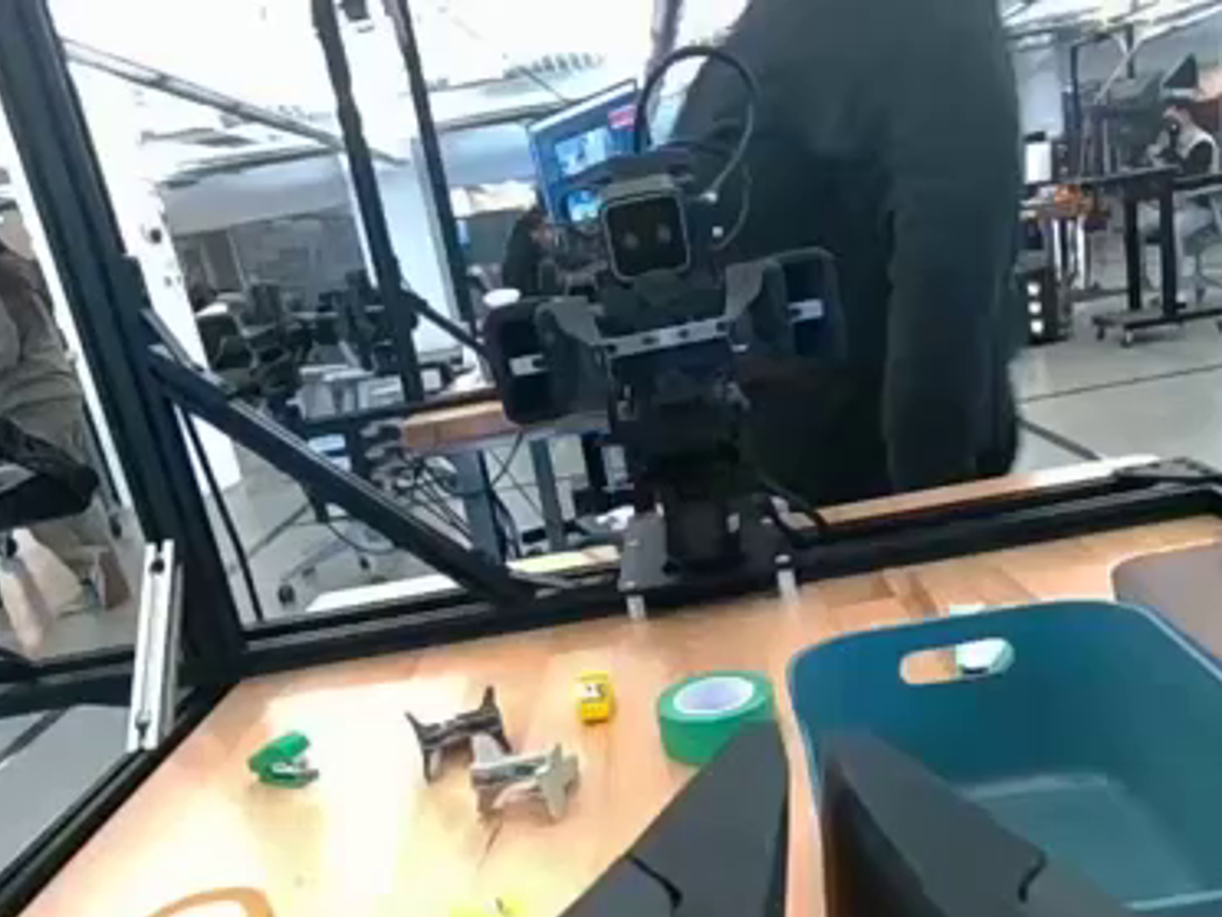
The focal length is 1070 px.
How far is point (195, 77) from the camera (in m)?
2.635
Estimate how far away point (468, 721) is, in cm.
59.5
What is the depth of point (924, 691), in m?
0.441
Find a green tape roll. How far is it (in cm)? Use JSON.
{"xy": [714, 705], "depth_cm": 53.4}
